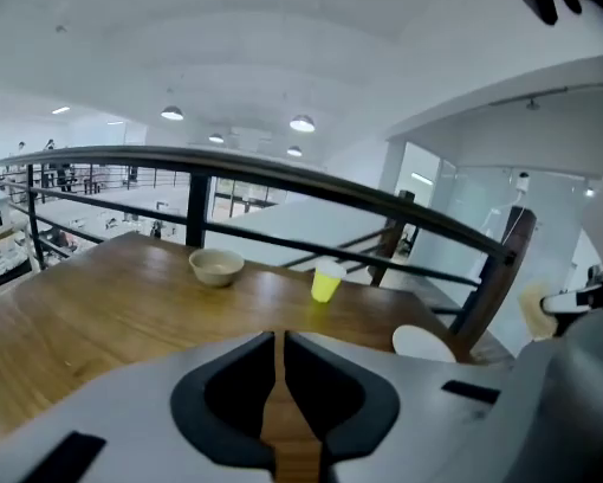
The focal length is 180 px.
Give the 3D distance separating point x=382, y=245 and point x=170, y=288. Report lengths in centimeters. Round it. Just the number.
248
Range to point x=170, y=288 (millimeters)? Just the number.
301
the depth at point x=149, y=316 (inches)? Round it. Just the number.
9
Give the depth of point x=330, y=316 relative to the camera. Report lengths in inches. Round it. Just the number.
15
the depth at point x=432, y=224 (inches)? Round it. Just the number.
25
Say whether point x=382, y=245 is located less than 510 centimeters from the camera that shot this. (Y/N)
Y
